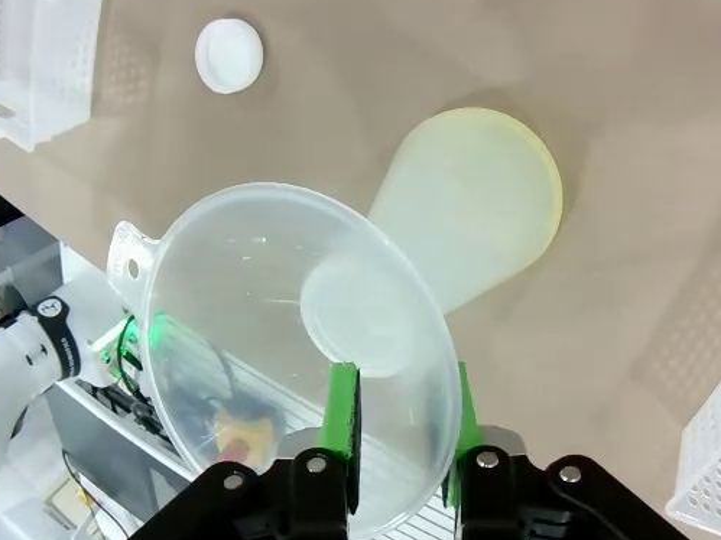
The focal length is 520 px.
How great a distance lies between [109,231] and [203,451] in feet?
1.37

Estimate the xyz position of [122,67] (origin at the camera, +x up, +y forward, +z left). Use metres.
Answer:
(0.175, 0.402, 0.209)

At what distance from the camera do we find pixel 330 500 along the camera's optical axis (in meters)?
0.09

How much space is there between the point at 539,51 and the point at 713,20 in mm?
101

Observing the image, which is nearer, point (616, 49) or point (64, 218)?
point (616, 49)

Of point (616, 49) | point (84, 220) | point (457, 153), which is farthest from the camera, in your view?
point (84, 220)

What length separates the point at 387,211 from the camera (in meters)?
0.34

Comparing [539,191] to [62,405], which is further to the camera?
[62,405]

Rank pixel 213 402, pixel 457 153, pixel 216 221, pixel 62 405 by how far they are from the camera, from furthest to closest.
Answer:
pixel 62 405, pixel 457 153, pixel 213 402, pixel 216 221

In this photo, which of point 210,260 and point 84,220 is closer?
point 210,260

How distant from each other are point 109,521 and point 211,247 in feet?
4.10

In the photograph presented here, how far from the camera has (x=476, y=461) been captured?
98mm

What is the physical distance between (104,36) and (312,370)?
1.297ft

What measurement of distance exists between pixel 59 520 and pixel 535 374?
128.7cm

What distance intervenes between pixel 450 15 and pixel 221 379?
0.773 feet

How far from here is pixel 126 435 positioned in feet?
2.73

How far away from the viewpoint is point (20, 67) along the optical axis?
46.7cm

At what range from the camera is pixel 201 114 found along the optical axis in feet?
1.26

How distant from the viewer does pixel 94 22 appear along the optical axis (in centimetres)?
39.0

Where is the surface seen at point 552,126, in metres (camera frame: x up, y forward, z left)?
(0.081, 0.275, -0.108)

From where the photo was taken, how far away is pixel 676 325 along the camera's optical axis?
284 mm

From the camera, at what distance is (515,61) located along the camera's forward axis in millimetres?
270

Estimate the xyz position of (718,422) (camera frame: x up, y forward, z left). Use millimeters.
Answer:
(-92, 252, -212)
